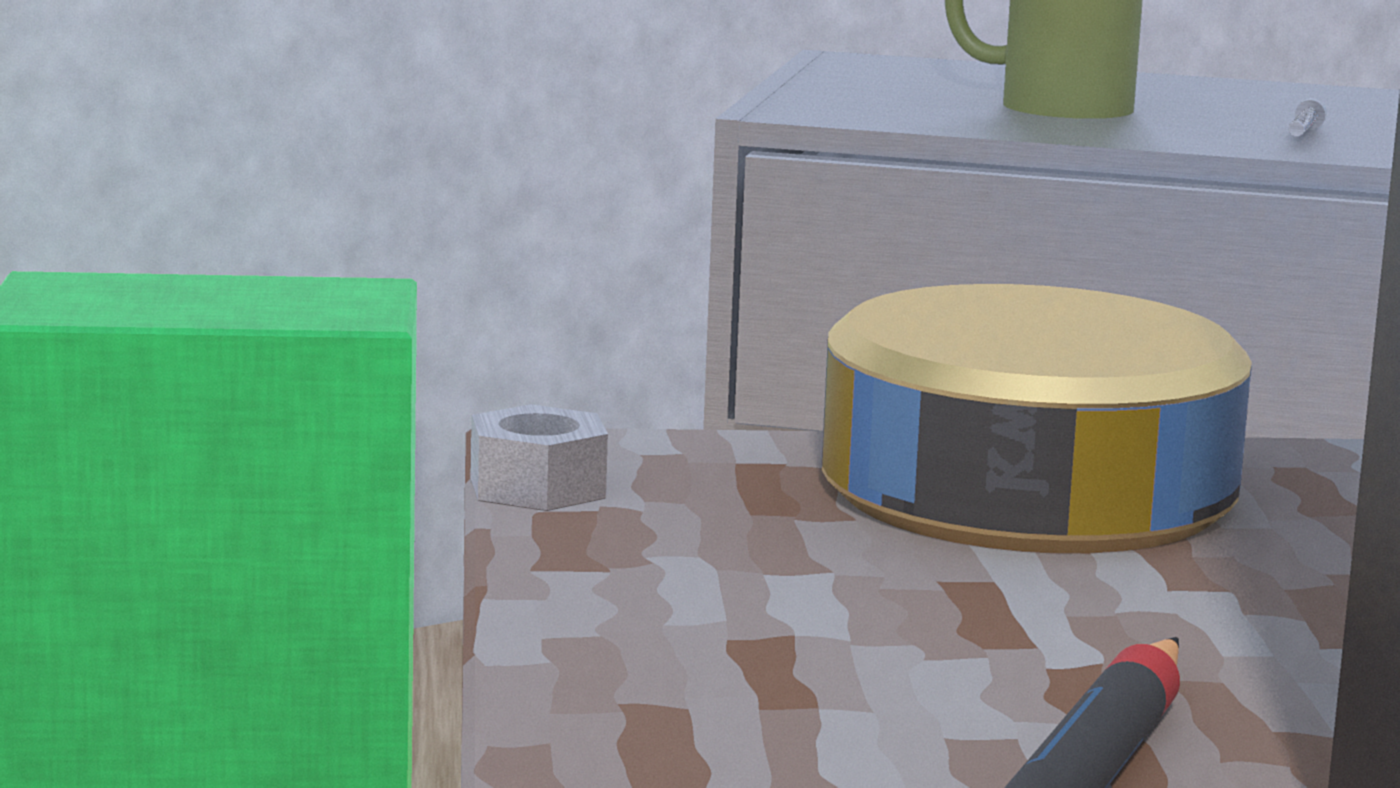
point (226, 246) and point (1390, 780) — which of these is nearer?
point (1390, 780)

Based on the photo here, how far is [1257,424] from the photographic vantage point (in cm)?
136.0

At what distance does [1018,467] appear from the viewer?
1.759 feet

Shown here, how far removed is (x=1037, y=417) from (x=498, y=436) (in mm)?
106

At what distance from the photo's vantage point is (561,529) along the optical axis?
0.547 m

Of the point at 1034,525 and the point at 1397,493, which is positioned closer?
the point at 1397,493

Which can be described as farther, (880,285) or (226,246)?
(226,246)

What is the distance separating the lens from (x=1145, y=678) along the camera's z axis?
451 mm

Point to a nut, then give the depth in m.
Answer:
[538, 457], 0.555 m

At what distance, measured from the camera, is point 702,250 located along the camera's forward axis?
2979 millimetres

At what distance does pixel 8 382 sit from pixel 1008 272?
96.0 cm

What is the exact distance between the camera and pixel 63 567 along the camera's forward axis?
2.110 meters

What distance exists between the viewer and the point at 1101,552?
21.47 inches

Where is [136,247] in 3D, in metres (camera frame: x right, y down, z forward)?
(-0.522, -0.136, 2.628)

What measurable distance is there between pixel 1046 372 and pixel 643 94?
2376mm

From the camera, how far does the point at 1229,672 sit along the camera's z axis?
485 millimetres

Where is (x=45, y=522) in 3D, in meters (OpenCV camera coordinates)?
(-0.484, 0.095, 2.099)

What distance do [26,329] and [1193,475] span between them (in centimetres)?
162.5
